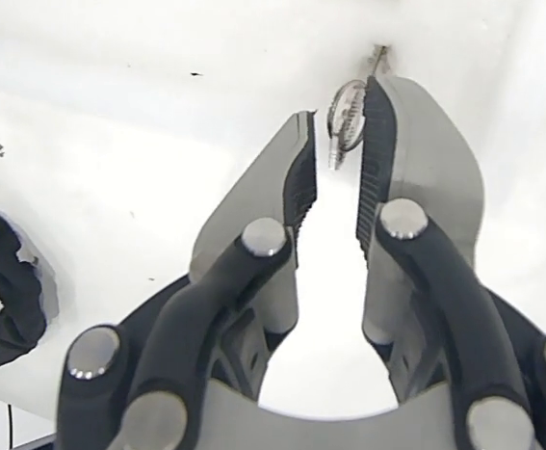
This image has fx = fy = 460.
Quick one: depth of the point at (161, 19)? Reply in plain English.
About 14.1 cm.
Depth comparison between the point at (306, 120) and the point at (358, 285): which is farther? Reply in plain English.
I'd go with the point at (358, 285).
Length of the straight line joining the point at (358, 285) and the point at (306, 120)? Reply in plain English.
It's about 14.5 cm.
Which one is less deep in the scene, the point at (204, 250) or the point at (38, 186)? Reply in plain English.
It's the point at (204, 250).
